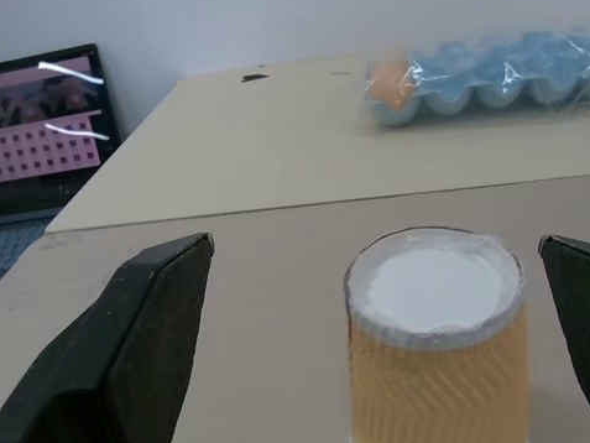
Could you figure out which of the spot at [247, 95] and the spot at [128, 386] is farther away? Answer in a sentence.
The spot at [247, 95] is further away.
Give me the range from the camera to the spot at [84, 437]. Give it in inches. Tell me briefly.
Close to 2.5 inches.
Judge whether the spot at [124, 181] lies more than 10 inches away from the camera.
Yes.
Does the gap between the lens and the spot at [495, 378] exceed 2 inches?
Yes.
what depth is the spot at [479, 298] at
Give it in inches. Tell me briefly.
5.2 inches or so.
So how far away from us is the spot at [483, 441] in this picture in inches? Tell me briefly.
Somewhere near 5.4 inches.
What's the straight distance from the spot at [479, 298] over to the spot at [84, 437] in inches? Answer in a sentence.
They're about 4.1 inches apart.
